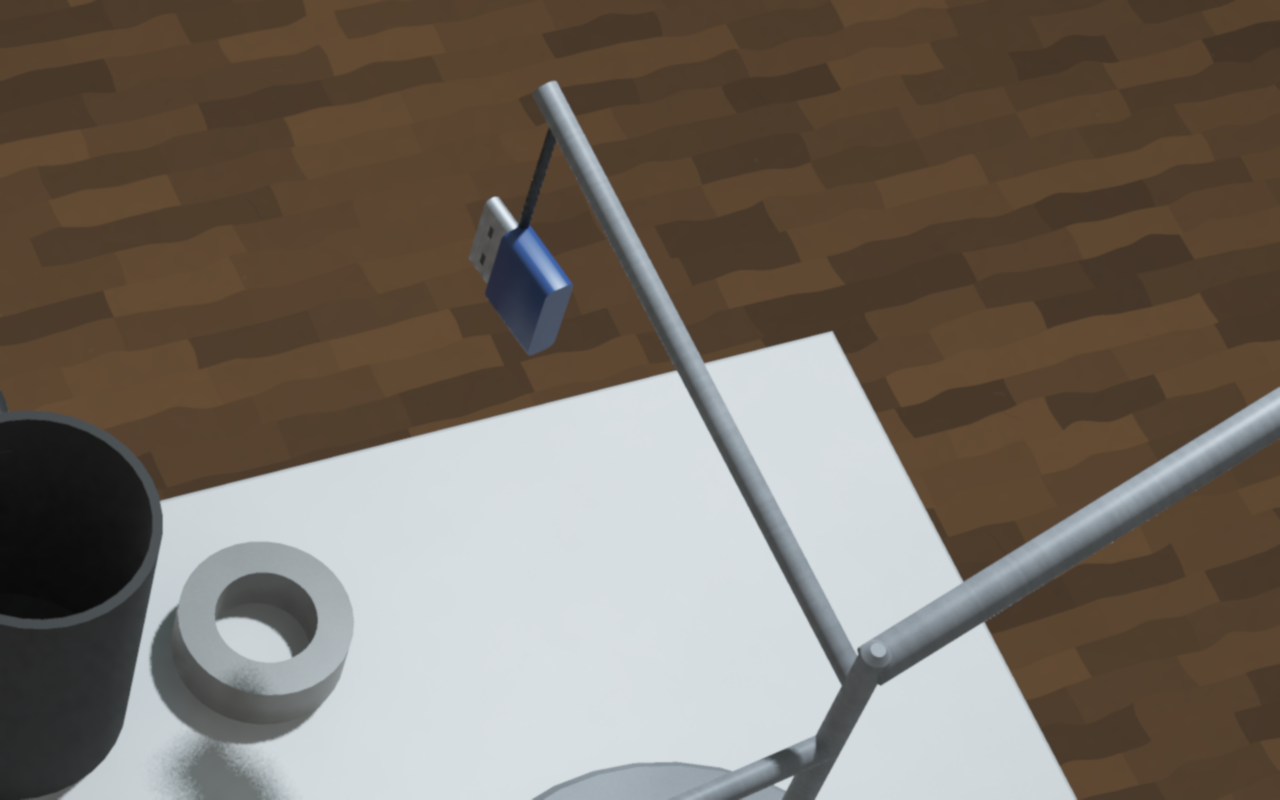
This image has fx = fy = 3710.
(1) Is the plug at (520,278) more distant from the camera than 0.48m?
a: Yes
b: No
Solution: a: Yes
(2) Along the viewing direction, how far away is the spot at (662,781)?
a: 0.56m
b: 1.15m
Solution: b: 1.15m
(3) Which lies at a shorter distance from the camera: the spot at (127,465) or the spot at (445,256)?
a: the spot at (445,256)
b: the spot at (127,465)
Solution: b: the spot at (127,465)
(4) need distance the plug at (520,278) to the spot at (445,256)
a: 0.65m
b: 1.31m
Solution: b: 1.31m
(5) The spot at (622,414) is it farther from camera than the spot at (557,169)?
a: Yes
b: No
Solution: b: No
(6) Please compute the straight-line distance between the spot at (127,465) and the spot at (688,109).
a: 2.56m
b: 1.40m
c: 4.67m
Solution: b: 1.40m
(7) depth from camera for the spot at (483,13)
a: 3.46m
b: 2.44m
Solution: b: 2.44m
(8) distance the spot at (662,781) and the spot at (483,13)
a: 5.87m
b: 2.82m
c: 1.35m
Solution: c: 1.35m
